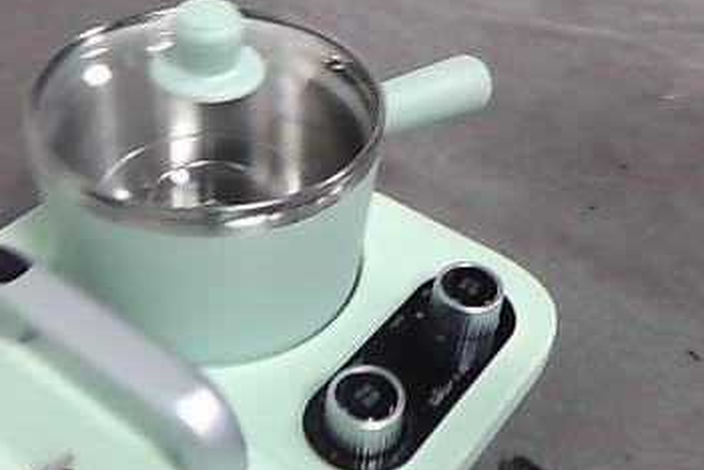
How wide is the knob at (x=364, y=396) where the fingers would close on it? 3.2 centimetres
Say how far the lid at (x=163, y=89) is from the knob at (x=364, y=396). 15.4 centimetres
